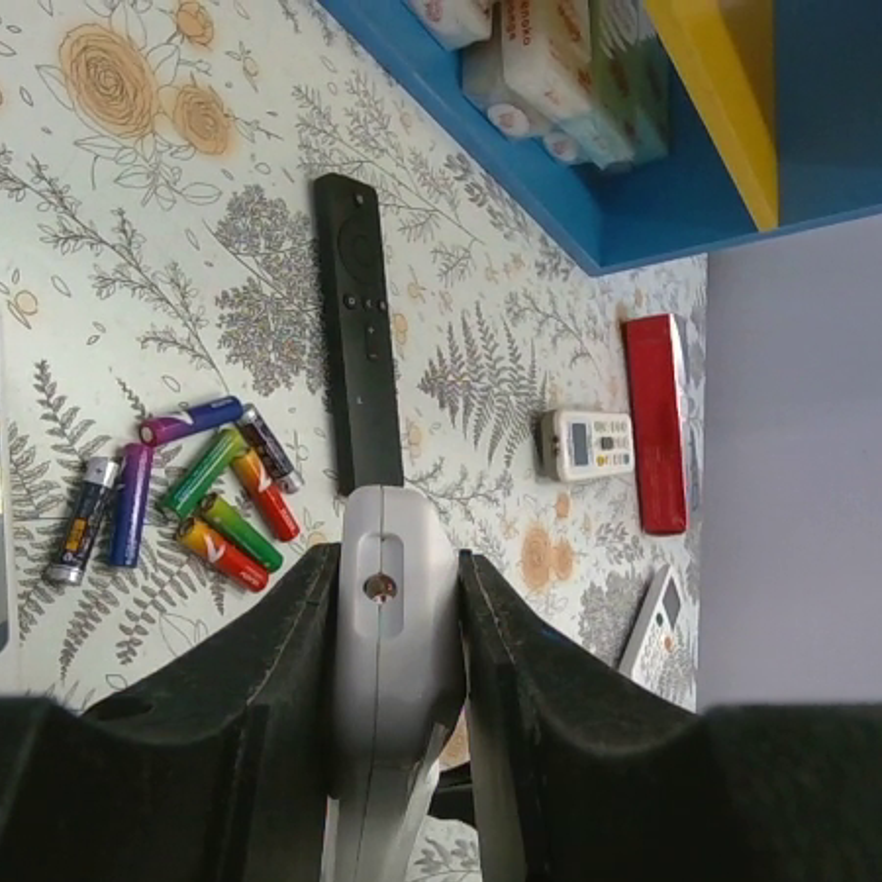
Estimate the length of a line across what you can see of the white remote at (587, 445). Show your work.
Physical span ≈ 4.7 cm
Endpoints: (587, 412), (587, 479)
Span in the image = 479 − 412 = 67 px
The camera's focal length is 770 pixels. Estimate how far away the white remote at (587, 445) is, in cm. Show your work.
Distance from the camera = focal length × physical span ÷ span in the image = 770 × 4.7 ÷ 67 = 54.0 cm
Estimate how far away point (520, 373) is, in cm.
51.3
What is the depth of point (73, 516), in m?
0.247
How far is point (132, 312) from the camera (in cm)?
27.6
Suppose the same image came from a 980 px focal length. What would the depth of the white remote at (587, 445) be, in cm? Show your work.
Distance from the camera = focal length × physical span ÷ span in the image = 980 × 4.7 ÷ 67 = 68.7 cm
